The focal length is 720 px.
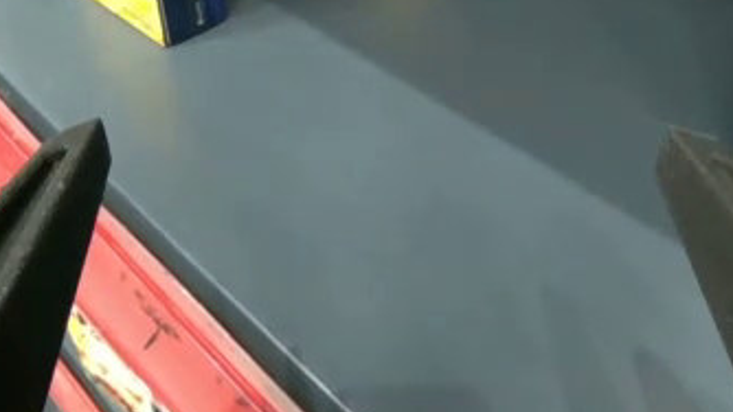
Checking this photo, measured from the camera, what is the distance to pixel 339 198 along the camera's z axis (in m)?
0.27

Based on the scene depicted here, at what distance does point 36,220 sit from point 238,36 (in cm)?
25.5

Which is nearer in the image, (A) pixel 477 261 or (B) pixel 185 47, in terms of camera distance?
(A) pixel 477 261

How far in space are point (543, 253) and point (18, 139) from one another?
0.713 feet

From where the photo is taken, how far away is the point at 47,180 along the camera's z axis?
10.4cm

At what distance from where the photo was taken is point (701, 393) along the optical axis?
0.735 ft

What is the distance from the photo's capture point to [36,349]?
0.09m

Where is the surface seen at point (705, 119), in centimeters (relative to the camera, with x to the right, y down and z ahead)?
(14.4, -3.7, 30.8)

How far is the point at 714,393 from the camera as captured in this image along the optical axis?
8.82 inches

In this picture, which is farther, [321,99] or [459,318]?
[321,99]

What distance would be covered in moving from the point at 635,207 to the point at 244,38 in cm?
18.7

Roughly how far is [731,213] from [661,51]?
0.26 metres

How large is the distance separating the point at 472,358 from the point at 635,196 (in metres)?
0.10

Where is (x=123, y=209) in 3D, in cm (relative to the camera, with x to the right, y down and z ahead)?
(-9.2, 0.1, 26.9)

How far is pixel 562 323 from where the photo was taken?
23.8 cm

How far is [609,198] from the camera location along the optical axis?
27.6 centimetres

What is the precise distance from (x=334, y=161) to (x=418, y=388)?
0.329ft

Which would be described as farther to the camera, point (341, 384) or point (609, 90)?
point (609, 90)

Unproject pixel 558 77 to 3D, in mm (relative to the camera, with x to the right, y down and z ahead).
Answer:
(86, -58, 324)

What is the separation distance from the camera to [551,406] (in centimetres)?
21.9

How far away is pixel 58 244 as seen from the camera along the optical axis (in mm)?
99
